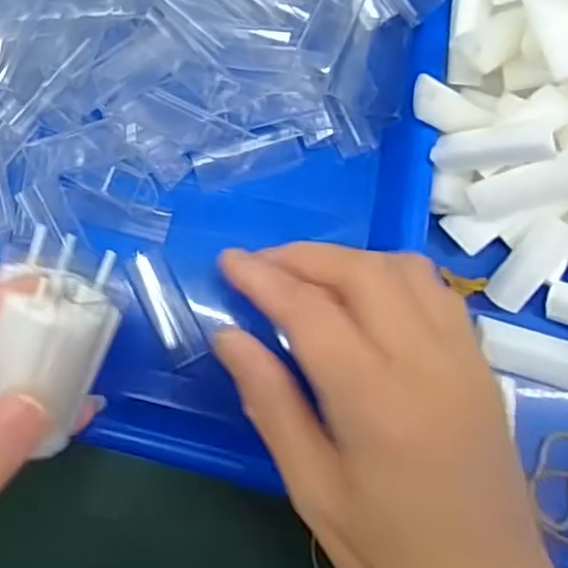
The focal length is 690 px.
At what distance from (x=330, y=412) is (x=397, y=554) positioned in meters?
0.04

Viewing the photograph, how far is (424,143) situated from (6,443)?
21.5 cm

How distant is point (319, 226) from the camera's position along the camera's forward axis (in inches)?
13.61

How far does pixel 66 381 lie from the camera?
23.4 centimetres

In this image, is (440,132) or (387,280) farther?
(440,132)

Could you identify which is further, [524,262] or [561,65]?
[524,262]

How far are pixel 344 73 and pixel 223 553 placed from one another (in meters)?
0.22

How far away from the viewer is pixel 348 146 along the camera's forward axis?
0.34 m

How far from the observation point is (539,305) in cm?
35.1

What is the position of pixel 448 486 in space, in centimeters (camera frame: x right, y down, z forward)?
(4.6, 5.7, 23.8)

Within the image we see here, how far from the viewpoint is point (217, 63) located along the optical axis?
31.7 cm

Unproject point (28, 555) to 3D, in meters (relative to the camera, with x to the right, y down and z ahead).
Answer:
(-0.114, 0.116, 0.317)

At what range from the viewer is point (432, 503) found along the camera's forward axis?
0.24m

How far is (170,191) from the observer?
13.11 inches

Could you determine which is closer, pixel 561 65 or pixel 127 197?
pixel 561 65

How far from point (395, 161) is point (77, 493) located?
21.1 centimetres

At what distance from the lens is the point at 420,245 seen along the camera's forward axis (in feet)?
1.07

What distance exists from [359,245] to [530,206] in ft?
0.25

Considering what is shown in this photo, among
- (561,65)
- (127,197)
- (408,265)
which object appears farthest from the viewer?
(127,197)

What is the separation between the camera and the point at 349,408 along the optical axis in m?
0.24

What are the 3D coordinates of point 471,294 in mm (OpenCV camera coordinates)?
(83, 1, 351)

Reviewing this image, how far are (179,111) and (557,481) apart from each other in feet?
0.75

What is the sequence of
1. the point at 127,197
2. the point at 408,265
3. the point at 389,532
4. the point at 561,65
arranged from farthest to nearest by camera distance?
the point at 127,197
the point at 561,65
the point at 408,265
the point at 389,532
